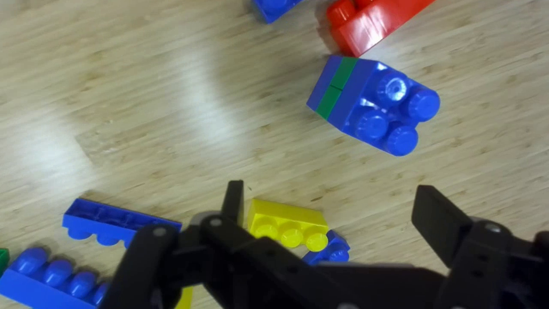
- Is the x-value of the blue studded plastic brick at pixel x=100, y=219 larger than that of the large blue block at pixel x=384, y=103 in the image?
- No
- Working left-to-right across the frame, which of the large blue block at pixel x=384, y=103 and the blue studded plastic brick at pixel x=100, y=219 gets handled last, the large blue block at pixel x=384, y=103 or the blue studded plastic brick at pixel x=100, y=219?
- The large blue block
